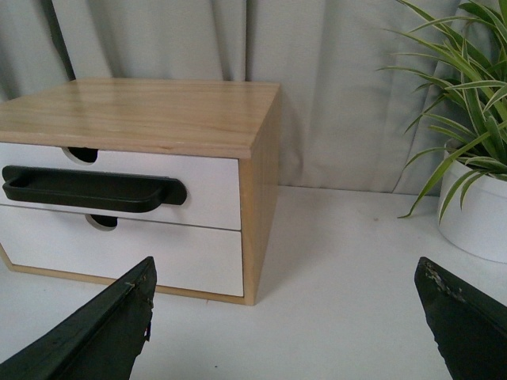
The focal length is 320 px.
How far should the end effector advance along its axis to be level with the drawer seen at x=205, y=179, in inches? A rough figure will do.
7

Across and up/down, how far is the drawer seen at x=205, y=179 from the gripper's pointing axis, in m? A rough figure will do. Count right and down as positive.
(-0.05, 0.07)

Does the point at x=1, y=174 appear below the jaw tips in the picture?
no

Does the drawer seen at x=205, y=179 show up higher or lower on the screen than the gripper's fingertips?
higher

